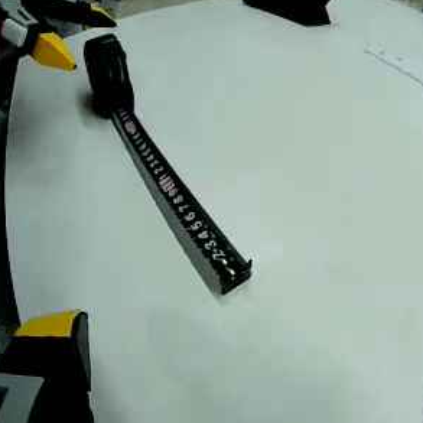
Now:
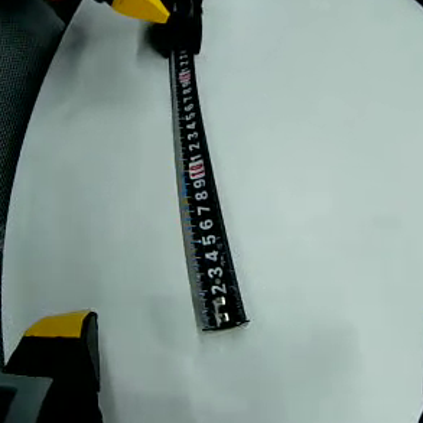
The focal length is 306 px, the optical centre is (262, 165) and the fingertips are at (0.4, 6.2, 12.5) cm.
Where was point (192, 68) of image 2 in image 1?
[135, 119]
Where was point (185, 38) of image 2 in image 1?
[120, 100]
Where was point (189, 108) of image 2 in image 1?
[144, 147]
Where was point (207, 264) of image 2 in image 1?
[222, 267]
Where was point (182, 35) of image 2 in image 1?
[117, 98]
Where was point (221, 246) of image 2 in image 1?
[226, 249]
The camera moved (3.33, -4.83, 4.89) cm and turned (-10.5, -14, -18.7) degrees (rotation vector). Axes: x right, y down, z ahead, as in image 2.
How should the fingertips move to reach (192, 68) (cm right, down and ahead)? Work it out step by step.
Same point in image 1: (135, 119)
Lens distortion: too large to triangulate
Depth by eye ≈ 25.5 cm
Right of the camera ≈ -6.2 cm
Down from the camera ≈ -8.5 cm
Offset = (right, down, depth) - fingertips = (-6.2, -8.5, 25.5) - (0.4, 6.2, 12.5) = (-6.6, -14.7, 13.0) cm
Between the fingers? no
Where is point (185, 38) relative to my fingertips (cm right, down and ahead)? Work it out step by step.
Same point in image 1: (120, 100)
Lens distortion: too large to triangulate
Depth by eye ≈ 26.9 cm
Right of the camera ≈ -7.4 cm
Down from the camera ≈ -12.2 cm
Offset = (right, down, depth) - fingertips = (-7.4, -12.2, 26.9) - (0.4, 6.2, 12.5) = (-7.8, -18.4, 14.4) cm
Between the fingers? no
